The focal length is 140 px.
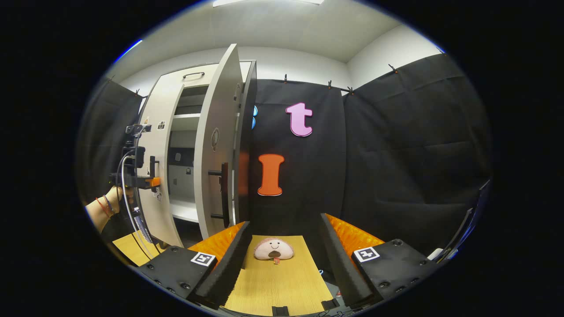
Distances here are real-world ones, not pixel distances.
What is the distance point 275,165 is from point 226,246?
911 mm

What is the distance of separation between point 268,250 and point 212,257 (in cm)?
73.2

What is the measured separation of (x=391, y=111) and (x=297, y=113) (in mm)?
735

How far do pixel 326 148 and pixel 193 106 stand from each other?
1030mm

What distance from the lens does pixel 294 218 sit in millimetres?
1004

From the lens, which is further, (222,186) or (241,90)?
(241,90)

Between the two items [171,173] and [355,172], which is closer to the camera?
[171,173]

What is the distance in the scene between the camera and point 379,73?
111.0 centimetres

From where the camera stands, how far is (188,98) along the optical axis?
1.875 ft

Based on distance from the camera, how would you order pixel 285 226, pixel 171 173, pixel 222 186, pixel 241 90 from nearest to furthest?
pixel 222 186 < pixel 241 90 < pixel 171 173 < pixel 285 226

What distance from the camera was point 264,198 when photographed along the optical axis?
3.184 feet

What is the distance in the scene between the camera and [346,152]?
3.762 ft

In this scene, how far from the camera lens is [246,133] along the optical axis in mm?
604

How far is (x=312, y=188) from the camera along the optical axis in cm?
103.8

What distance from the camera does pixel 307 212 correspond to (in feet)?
3.350

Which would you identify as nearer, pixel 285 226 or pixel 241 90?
pixel 241 90

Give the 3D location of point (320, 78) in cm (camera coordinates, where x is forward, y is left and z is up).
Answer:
(147.4, -49.2, 122.0)

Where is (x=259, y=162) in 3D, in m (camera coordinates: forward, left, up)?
(0.975, 0.161, -0.006)

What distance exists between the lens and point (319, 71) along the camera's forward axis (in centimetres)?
149.8

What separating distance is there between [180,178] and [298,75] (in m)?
1.681

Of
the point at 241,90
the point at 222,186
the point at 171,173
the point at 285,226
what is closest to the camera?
the point at 222,186

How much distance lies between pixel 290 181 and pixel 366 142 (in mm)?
714

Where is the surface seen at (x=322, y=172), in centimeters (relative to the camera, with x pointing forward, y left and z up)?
(105.7, -30.9, -9.1)
